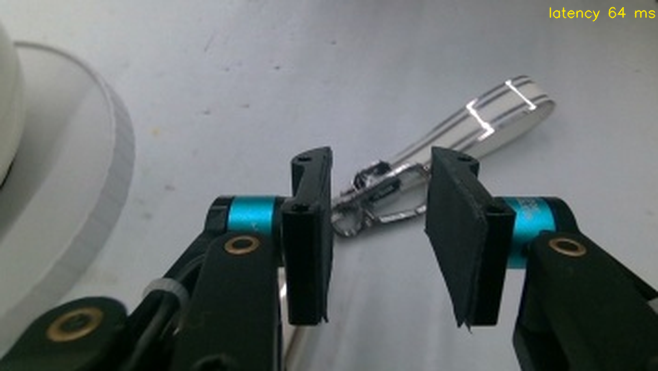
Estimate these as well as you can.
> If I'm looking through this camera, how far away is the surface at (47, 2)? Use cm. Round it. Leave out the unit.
25
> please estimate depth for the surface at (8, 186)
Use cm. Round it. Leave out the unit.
17
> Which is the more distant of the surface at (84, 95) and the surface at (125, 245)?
surface at (84, 95)
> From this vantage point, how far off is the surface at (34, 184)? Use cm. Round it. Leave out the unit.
17
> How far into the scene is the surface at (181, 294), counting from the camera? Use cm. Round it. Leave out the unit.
7
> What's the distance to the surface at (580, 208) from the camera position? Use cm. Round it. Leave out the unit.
16
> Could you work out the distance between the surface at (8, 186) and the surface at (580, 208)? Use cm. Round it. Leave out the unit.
23
